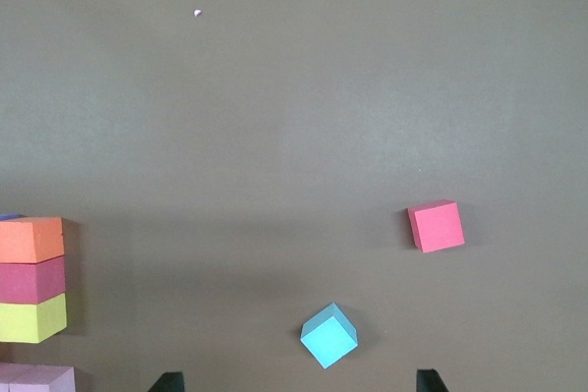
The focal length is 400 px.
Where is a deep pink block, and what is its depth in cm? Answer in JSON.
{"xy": [25, 282], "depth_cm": 56.2}
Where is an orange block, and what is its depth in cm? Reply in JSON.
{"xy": [31, 239], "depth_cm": 55.3}
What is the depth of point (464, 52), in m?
0.565
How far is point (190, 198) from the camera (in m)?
0.605
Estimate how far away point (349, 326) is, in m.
0.611
